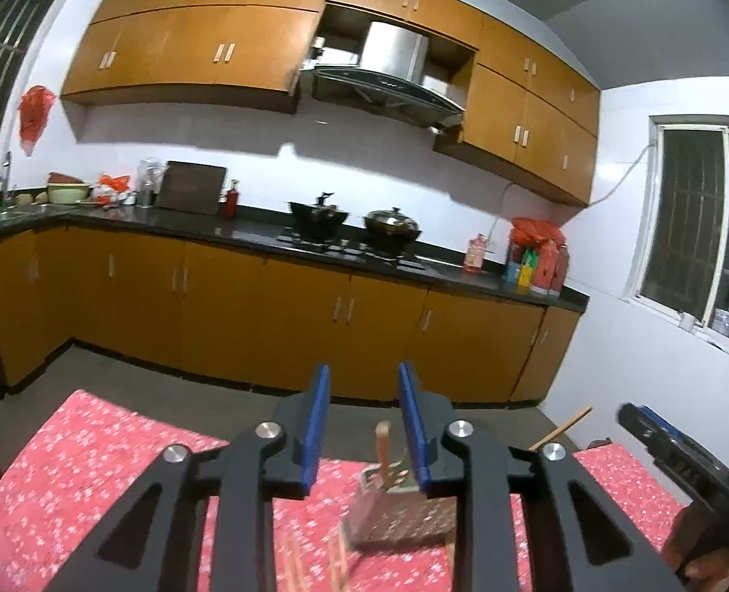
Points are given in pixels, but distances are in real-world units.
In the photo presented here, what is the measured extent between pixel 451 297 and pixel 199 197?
1493 mm

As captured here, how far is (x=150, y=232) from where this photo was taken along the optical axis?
1.117m

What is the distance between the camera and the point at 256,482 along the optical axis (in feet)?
0.202

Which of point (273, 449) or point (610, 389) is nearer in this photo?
point (273, 449)

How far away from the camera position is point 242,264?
1.239m

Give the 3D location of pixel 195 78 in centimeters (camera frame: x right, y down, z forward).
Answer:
(-84.5, -108.7, 110.0)

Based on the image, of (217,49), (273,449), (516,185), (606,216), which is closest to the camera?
(273,449)

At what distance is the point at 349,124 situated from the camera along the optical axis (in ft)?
5.429

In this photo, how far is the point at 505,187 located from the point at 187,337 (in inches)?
85.05

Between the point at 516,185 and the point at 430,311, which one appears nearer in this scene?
the point at 430,311

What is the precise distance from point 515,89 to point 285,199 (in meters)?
1.542

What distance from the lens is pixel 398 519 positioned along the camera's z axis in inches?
10.12

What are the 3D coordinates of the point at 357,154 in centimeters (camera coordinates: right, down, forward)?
(-4.0, -83.9, 171.4)

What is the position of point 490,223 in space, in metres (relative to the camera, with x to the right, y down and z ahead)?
(0.872, -0.498, 1.987)

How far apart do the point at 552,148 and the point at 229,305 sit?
2030 mm

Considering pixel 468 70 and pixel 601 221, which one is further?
pixel 601 221

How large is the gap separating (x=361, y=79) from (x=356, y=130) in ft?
1.514

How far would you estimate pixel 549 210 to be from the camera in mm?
2047

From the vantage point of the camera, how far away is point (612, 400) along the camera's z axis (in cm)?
132.1

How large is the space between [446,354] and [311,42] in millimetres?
1771

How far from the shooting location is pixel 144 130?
55.09 inches

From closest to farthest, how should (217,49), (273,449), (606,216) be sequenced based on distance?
(273,449), (217,49), (606,216)

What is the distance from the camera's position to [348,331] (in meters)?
1.420
